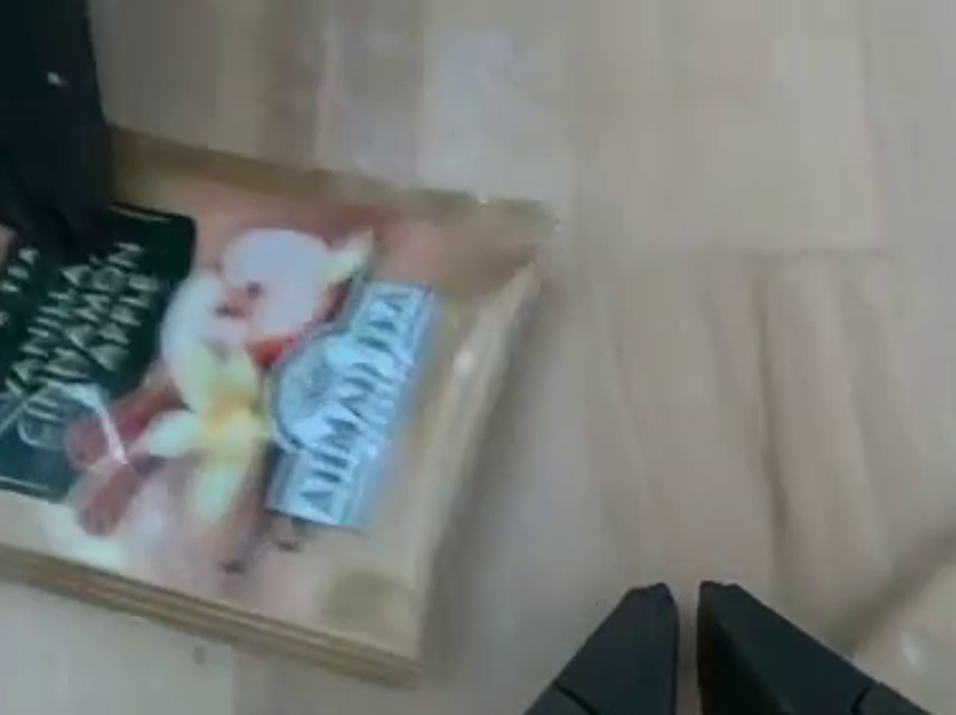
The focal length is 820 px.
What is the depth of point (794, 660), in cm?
8.0
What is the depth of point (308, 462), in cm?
10.4
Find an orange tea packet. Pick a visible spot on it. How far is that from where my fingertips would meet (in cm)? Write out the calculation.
Where the fingertips would meet: at (679, 605), depth: about 11.0 cm
Orange tea packet: at (193, 455), depth: about 10.5 cm
Forward = object depth - fingertip depth = 10.5 - 11.0 = -0.5 cm
Right of the fingertips: about -6.2 cm
Down from the fingertips: about -2.0 cm
Distance = sqrt(forward^2 + right^2 + down^2) = sqrt((-0.5)^2 + (-6.2)^2 + (-2.0)^2) = 6.5 cm
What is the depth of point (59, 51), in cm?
10.1
